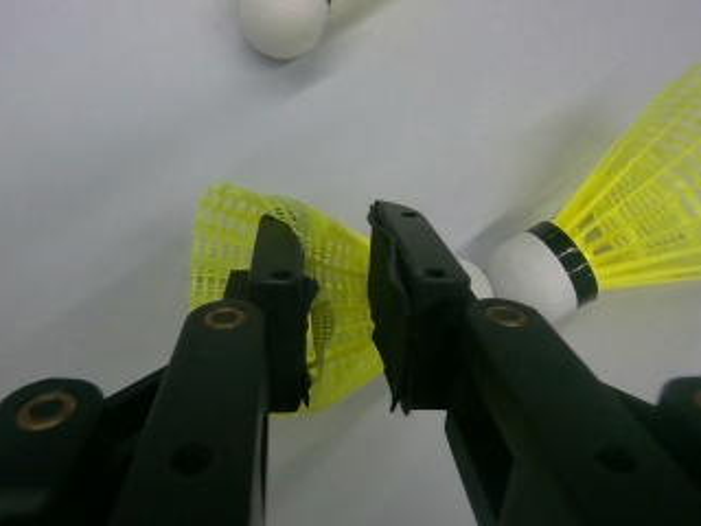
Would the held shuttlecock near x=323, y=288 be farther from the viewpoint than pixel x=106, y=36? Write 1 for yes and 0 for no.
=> 0
